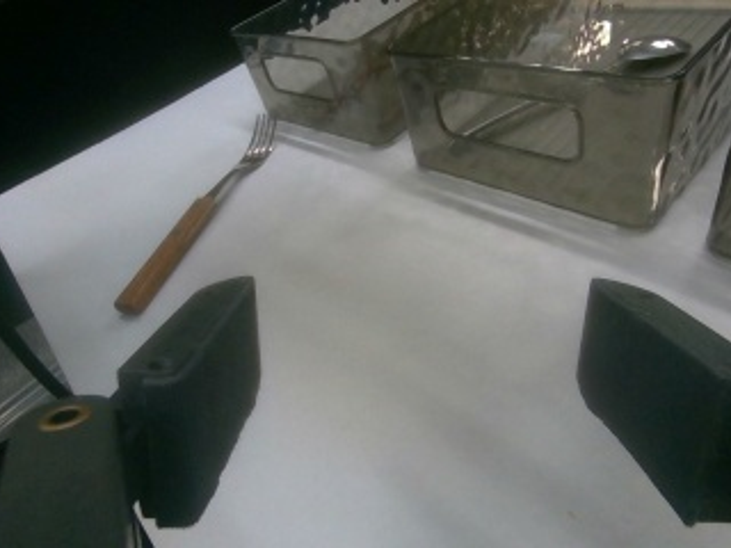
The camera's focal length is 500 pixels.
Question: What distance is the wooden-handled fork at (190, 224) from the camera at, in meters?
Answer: 0.329 meters

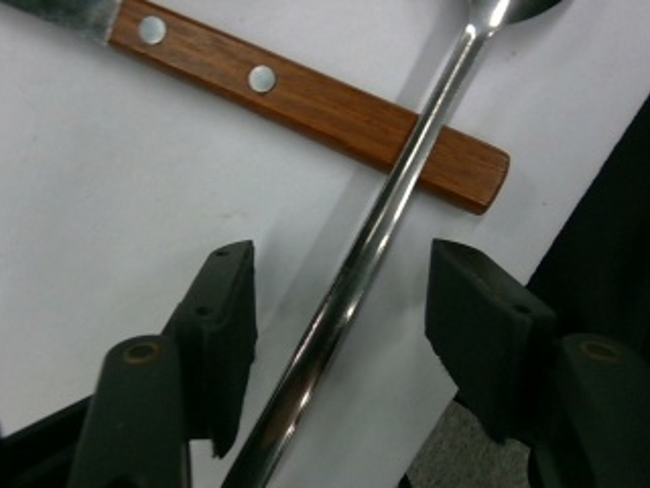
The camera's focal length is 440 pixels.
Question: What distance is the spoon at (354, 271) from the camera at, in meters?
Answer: 0.097 meters

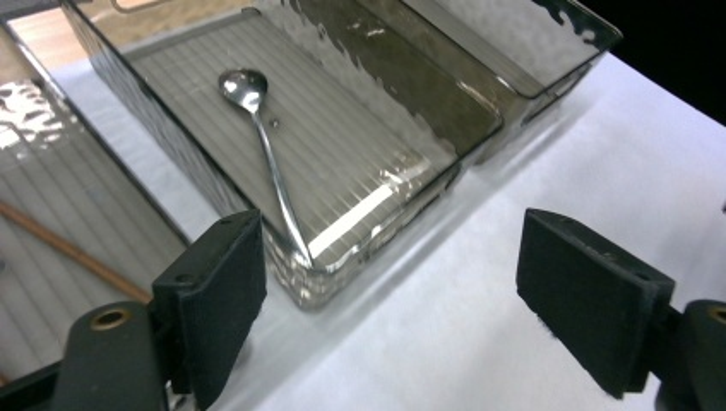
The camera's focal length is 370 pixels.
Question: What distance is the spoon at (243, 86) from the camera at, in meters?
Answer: 0.294 meters

